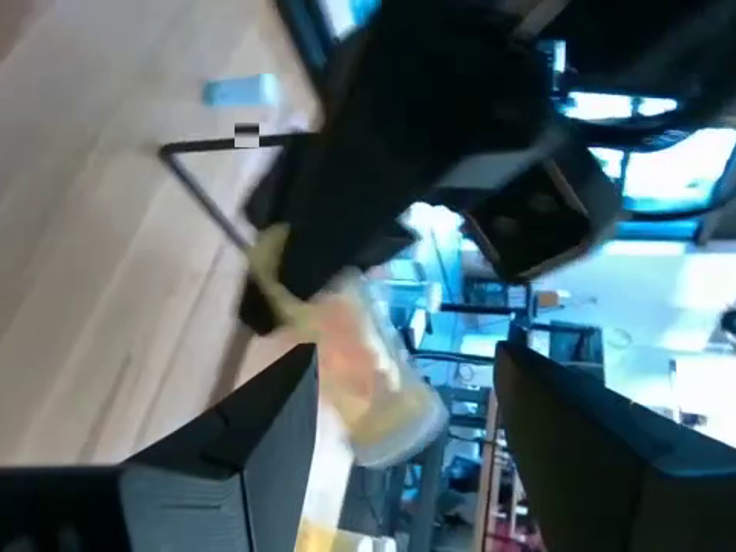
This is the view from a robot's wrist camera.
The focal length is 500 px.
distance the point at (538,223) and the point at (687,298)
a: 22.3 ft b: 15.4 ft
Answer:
b
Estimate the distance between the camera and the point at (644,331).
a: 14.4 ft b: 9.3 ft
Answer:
a
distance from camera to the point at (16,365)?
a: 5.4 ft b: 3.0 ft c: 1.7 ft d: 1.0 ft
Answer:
d
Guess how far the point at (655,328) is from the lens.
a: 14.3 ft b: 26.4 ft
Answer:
a
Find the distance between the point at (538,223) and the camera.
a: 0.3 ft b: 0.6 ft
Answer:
b
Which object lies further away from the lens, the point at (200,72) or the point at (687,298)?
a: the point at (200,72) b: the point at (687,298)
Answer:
b
